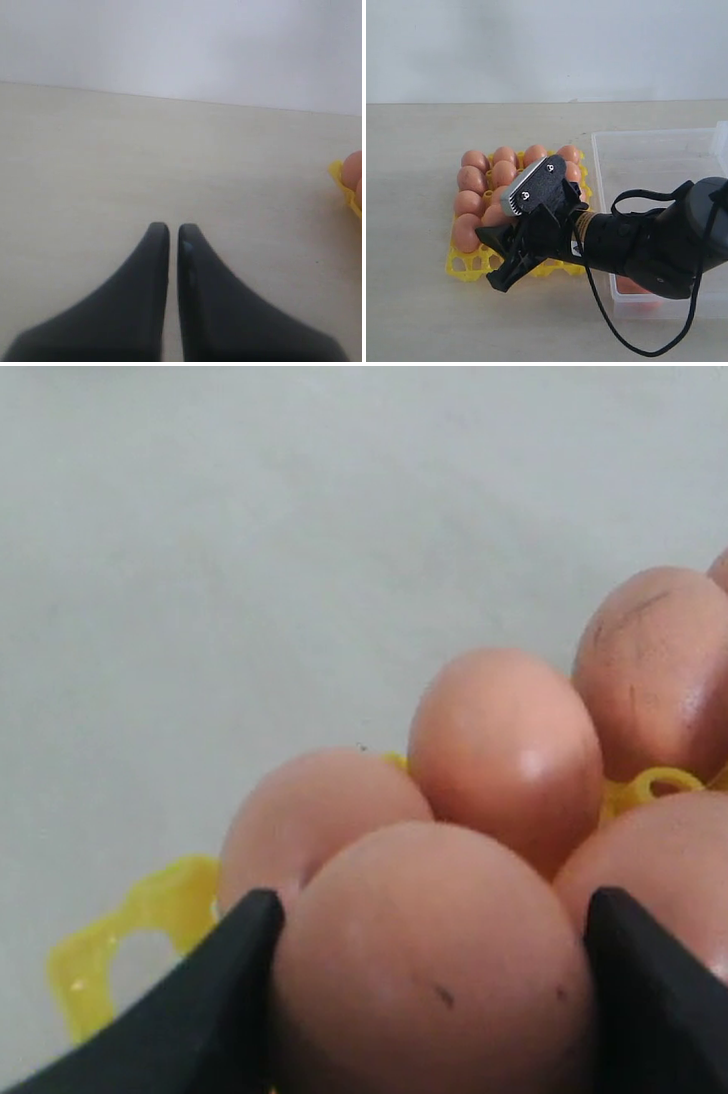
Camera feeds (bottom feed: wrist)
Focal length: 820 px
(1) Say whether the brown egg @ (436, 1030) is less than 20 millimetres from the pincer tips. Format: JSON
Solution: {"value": false}
